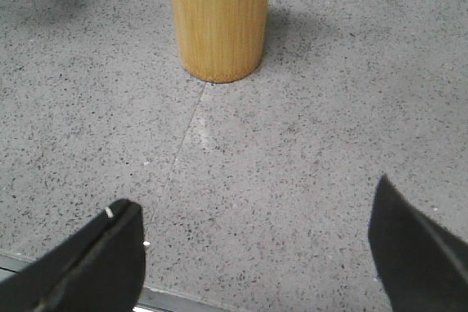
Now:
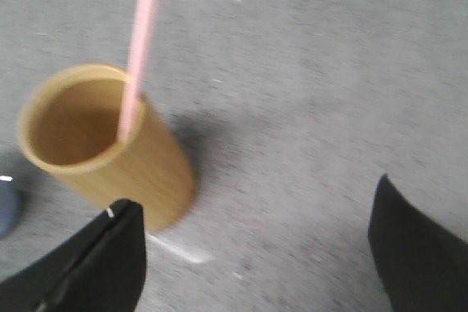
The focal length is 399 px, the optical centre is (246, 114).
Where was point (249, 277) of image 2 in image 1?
[296, 140]
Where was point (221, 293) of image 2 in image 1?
[267, 145]
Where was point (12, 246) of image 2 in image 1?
[79, 57]
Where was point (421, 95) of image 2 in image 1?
out of view
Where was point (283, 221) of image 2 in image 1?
[339, 109]
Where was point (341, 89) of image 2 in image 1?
[417, 28]
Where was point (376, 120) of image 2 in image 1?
[444, 59]
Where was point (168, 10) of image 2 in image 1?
out of view
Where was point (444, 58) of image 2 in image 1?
out of view
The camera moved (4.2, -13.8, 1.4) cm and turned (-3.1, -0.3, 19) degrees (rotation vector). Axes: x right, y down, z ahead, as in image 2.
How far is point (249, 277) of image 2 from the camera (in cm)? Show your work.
Match in image 1: (296, 140)
Lens distortion: small
Without the rotation = (296, 140) rotated by (3.1, 0.3, -19) degrees = (300, 101)
Shift in y = 101 - 277 = -176 px
Pixels from centre = 101 - 114 = -13 px
Depth = (focal length * move down - pixels from centre * move ahead) / shift = (399 * (-13.8) - (-13) * 1.4) / (-176) = (-5506.2 - (-18.2)) / (-176) = -5488 / (-176) = 31.2 cm
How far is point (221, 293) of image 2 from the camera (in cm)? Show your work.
Match in image 1: (267, 145)
Lens distortion: small
Without the rotation = (267, 145) rotated by (3.1, 0.3, -19) degrees = (274, 115)
Shift in y = 115 - 293 = -178 px
Pixels from centre = 115 - 114 = 1 px
Depth = (focal length * move down - pixels from centre * move ahead) / shift = (399 * (-13.8) - 1 * 1.4) / (-178) = (-5506.2 - 1.4) / (-178) = -5507.6 / (-178) = 30.9 cm
